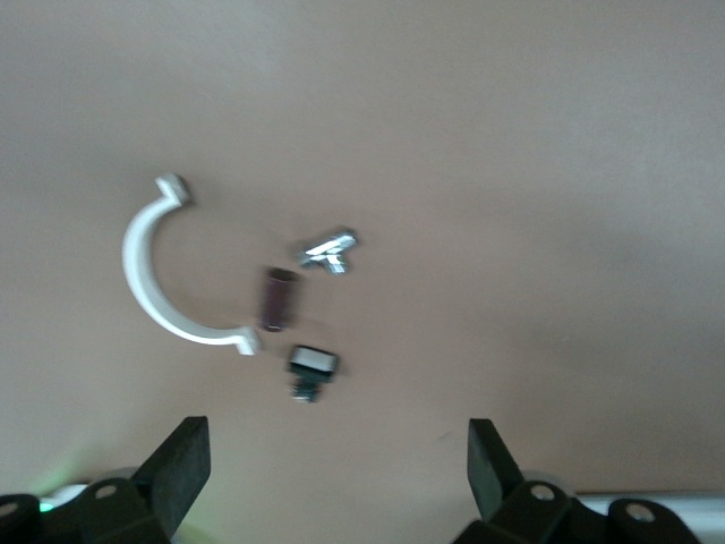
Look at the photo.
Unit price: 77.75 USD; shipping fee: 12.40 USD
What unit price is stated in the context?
The stated unit price is 77.75 USD.
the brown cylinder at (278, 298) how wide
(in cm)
3.4 cm, roughly.
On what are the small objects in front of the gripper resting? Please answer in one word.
Surface
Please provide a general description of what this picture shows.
The picture shows a white curved piece, a shiny metallic fitting, a dark brown cylinder and a small dark object with a pale top on a plain surface, with black gripper fingers visible at the lower edge.
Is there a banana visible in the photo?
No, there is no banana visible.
